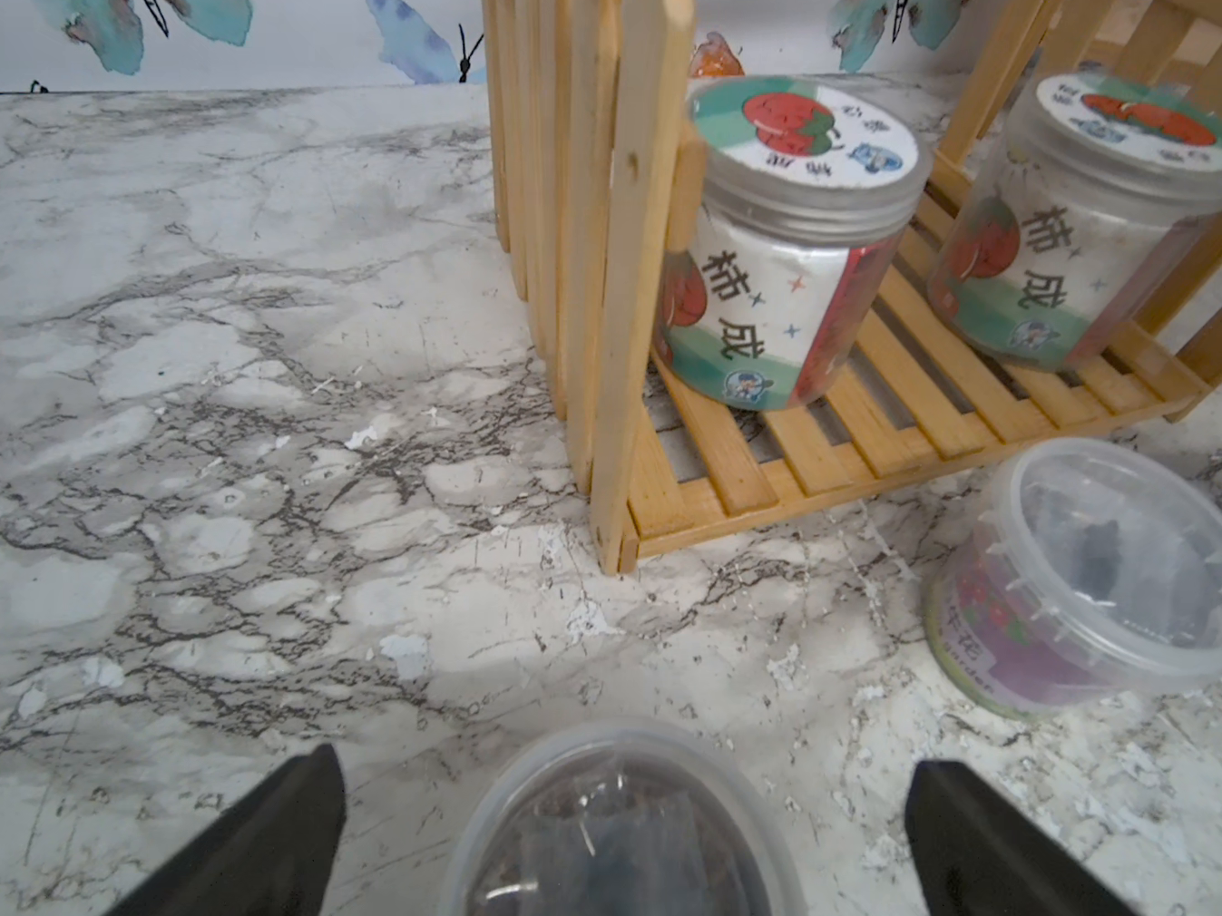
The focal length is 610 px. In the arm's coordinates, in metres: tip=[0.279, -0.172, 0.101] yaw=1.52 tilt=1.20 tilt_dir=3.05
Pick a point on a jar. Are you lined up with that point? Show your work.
Jar: pixel (816, 164)
Spot straight below the gripper: (606, 833)
Error right in the image ≈ 0.058 m
Error up in the image ≈ 0.156 m
Image right, in the arm's axes = (cos(yaw), sin(yaw)) = (cos(1.52), sin(1.52)) = (0.051, 0.999)
Image up, in the arm's axes = (-sin(yaw), cos(yaw)) = (-0.999, 0.051)
Move = error right · image right + error up · image up = 0.058 · (0.051, 0.999) + 0.156 · (-0.999, 0.051) = (-0.153, 0.066) m
New position = tip + move = (0.279, -0.172) + (-0.153, 0.066) = (0.126, -0.106) m
Distance to move = √((-0.153)² + 0.066²) = 0.167 m
Lined up (within 0.02 m)? 0.167 ≥ 0.02, so no
